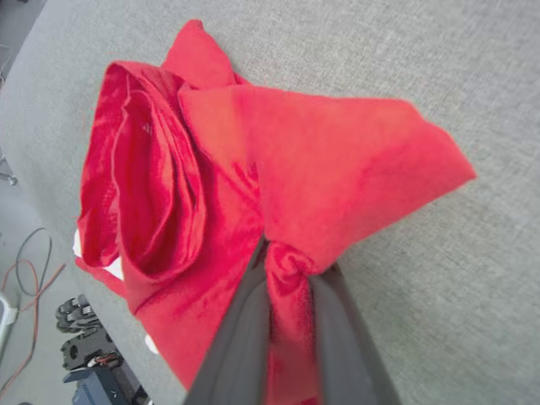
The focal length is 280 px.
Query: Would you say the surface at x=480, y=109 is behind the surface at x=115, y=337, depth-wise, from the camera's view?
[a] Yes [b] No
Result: [b]
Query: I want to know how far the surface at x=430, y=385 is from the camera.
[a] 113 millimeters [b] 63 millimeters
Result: [a]
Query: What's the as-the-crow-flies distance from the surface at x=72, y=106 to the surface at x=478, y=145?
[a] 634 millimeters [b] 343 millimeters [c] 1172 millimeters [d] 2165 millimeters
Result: [b]
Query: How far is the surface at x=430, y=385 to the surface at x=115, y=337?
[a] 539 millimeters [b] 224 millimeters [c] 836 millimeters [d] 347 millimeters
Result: [b]
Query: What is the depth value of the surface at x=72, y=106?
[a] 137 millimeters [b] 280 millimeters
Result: [b]
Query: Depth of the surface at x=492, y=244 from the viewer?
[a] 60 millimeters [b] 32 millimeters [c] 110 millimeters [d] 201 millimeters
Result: [c]
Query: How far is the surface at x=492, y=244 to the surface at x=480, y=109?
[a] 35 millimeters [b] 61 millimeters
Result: [b]
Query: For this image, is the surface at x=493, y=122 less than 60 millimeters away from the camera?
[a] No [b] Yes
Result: [a]
